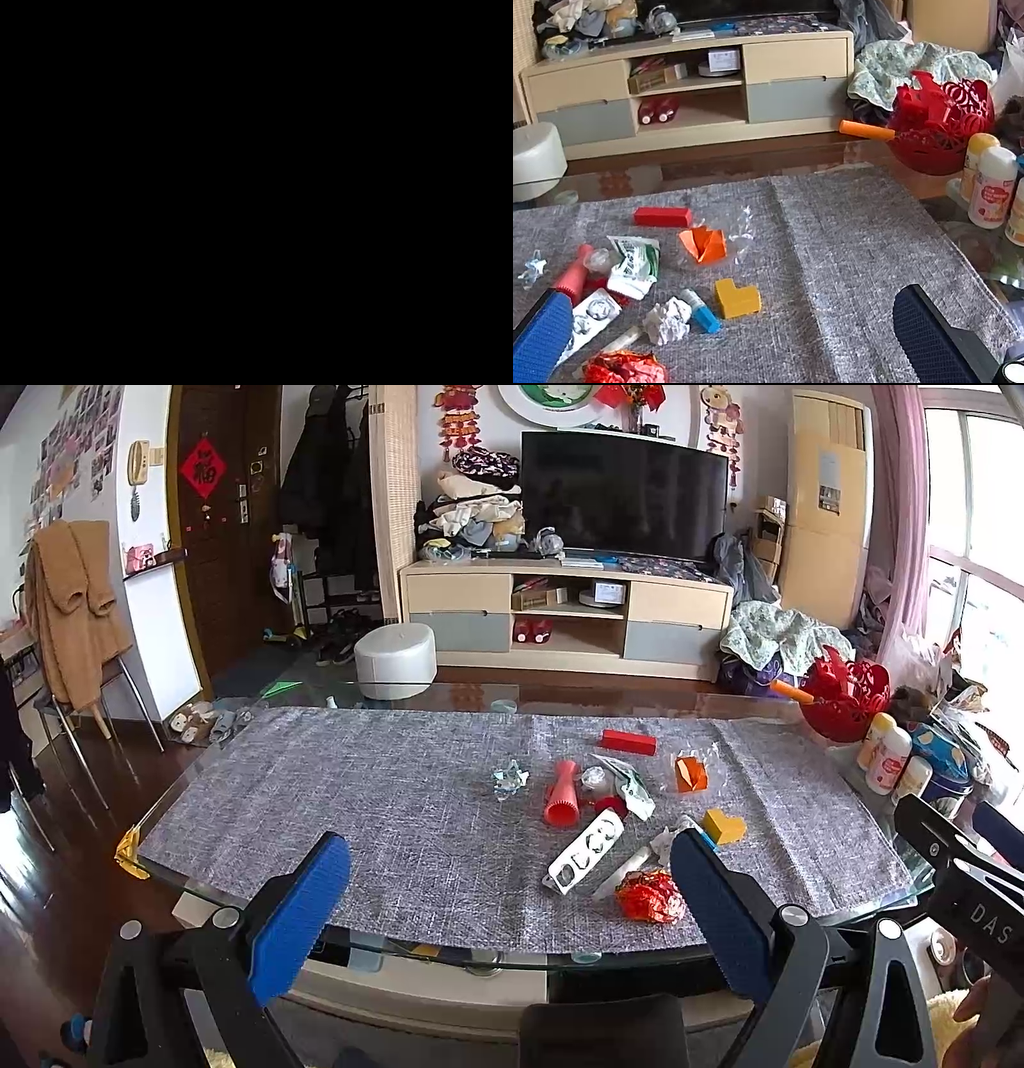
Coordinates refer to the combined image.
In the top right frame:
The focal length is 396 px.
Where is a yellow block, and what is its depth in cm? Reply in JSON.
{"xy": [736, 298], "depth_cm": 38.6}
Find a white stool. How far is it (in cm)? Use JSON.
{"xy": [526, 162], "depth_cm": 130.4}
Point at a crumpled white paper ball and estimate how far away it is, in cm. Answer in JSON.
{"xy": [667, 322], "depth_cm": 34.9}
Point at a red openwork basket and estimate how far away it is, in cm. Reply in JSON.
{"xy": [943, 127], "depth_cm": 53.7}
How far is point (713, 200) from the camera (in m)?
0.591
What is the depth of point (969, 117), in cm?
50.2
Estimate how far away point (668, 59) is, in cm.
172.8
